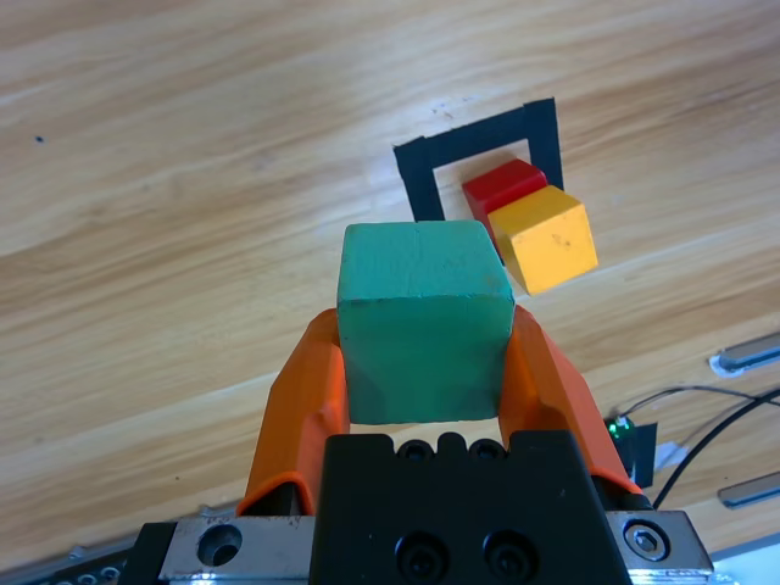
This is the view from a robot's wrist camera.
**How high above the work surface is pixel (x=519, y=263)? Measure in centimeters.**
Its height is 7.9 centimeters.

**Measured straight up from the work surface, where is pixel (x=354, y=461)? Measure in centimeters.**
Its height is 24.3 centimeters.

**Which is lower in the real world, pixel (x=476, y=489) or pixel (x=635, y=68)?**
Pixel (x=635, y=68) is lower.

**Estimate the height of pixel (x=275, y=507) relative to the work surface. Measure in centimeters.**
It's 24.0 centimeters up.

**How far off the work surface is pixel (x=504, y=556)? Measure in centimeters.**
It's 25.9 centimeters up.

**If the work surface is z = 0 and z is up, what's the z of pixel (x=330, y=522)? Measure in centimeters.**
Its height is 25.3 centimeters.

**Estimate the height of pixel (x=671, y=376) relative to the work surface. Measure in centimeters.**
Its height is 0.0 centimeters.

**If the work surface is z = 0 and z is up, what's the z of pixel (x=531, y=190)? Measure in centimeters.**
It's 4.4 centimeters up.

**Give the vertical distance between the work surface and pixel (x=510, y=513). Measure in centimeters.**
Its height is 25.5 centimeters.

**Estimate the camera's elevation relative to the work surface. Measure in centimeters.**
The camera is at 29.8 centimeters.

